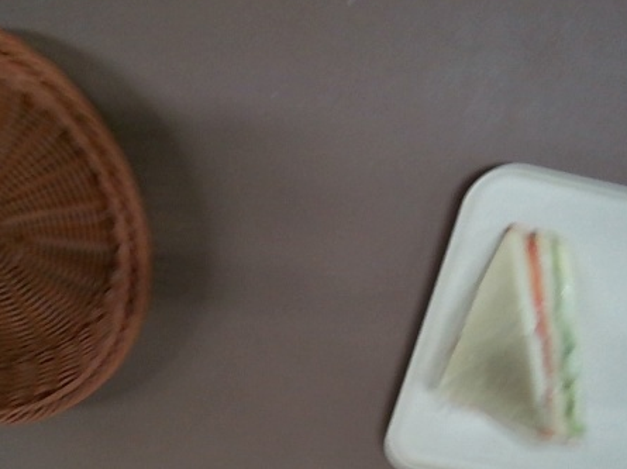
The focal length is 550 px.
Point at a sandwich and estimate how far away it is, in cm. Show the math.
Pixel: (522, 335)
Endpoints: (503, 426), (569, 264)
Size in pixels = √((569 - 503)² + (426 - 264)²) = 175 px
Physical size ≈ 14.3 cm
Distance = focal length · physical size / size in pixels = 550 · 14.3 / 175 = 44.9 cm
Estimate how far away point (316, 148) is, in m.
0.39
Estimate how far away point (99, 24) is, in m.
0.37
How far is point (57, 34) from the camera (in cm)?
37.0
